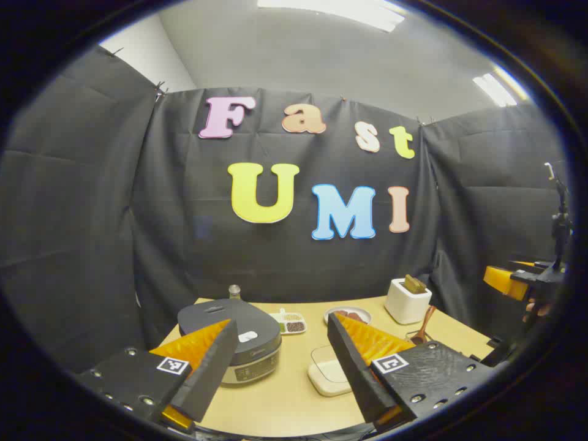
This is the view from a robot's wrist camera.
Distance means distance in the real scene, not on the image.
The estimated distance from pixel (324,130) to pixel (228,255) is 1.01m.
The estimated distance from pixel (424,204) to pixel (345,313) is 1.02m.
The estimated distance from pixel (256,345) to pixel (264,228) is 0.73m.
